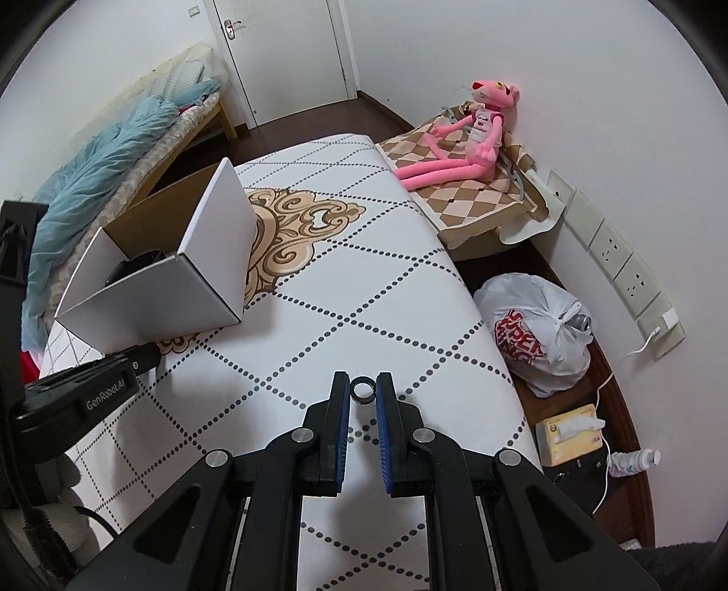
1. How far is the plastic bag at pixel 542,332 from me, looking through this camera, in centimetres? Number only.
40
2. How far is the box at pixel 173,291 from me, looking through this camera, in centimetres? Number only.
14
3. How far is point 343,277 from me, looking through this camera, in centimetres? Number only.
19
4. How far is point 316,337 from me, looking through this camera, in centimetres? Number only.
17
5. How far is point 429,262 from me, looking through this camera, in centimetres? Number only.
18
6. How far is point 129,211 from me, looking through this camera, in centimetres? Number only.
20
